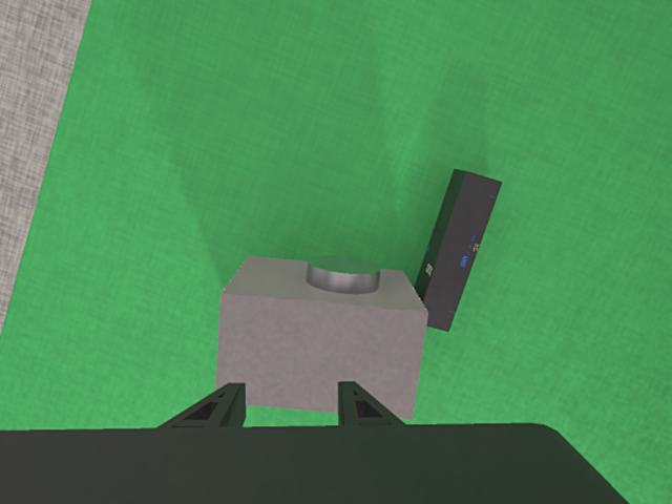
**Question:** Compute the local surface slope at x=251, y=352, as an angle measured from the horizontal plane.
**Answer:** 0°

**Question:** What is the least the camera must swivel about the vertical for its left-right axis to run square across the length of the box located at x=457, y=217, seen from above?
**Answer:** 20°

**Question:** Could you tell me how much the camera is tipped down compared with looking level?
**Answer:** 78°

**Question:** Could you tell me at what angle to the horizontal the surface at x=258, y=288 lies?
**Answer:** 90°

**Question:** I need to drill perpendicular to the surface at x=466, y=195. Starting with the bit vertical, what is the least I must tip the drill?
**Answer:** 1°

